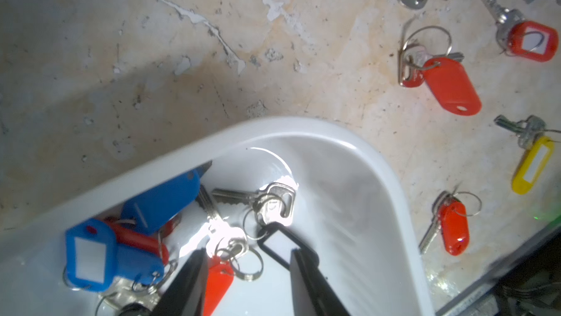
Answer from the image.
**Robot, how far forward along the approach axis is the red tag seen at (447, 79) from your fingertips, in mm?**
71 mm.

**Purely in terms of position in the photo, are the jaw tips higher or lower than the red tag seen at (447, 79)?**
Lower.

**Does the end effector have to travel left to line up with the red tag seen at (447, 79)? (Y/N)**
N.

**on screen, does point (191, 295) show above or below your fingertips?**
Below.

